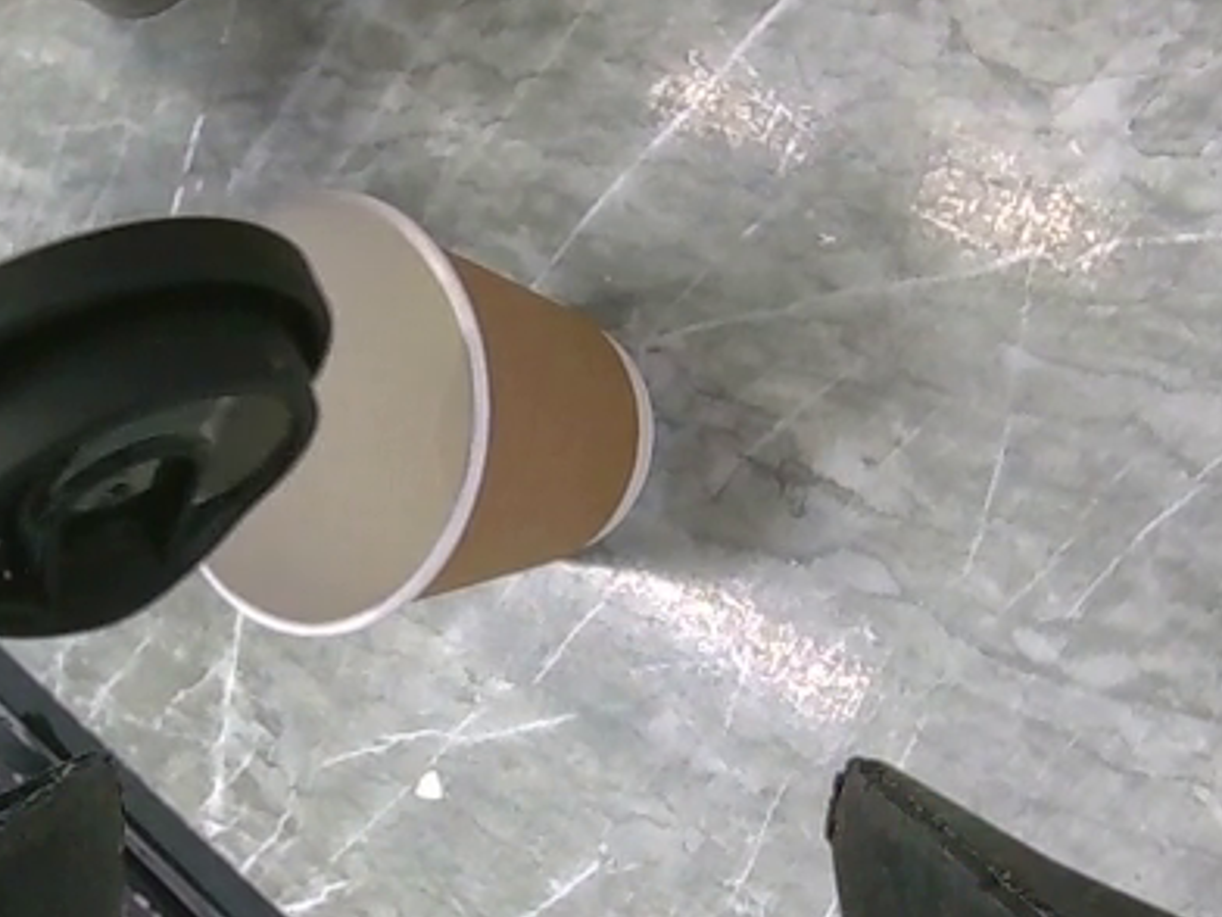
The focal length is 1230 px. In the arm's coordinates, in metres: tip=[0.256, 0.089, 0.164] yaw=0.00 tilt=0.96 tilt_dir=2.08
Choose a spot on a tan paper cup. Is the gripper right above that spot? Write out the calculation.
Tan paper cup: pixel (481, 447)
Spot straight below the gripper: (898, 671)
Offset right in the picture ≈ -0.046 m
Offset up in the picture ≈ 0.046 m
Picture right, in the arm's axes = (cos(yaw), sin(yaw)) = (cos(0.00), sin(0.00)) = (1.000, 0.000)
Picture up, in the arm's axes = (-sin(yaw), cos(yaw)) = (0.000, 1.000)
Move = offset right * picture right + offset up * picture up = -0.046 * (1.000, 0.000) + 0.046 * (0.000, 1.000) = (-0.046, 0.046) m
New position = tip + move = (0.256, 0.089) + (-0.046, 0.046) = (0.210, 0.135) m
Distance to move = sqrt((-0.046)^2 + 0.046^2) = 0.065 m
Lined up (within 0.02 m)? 0.065 >= 0.02, so no
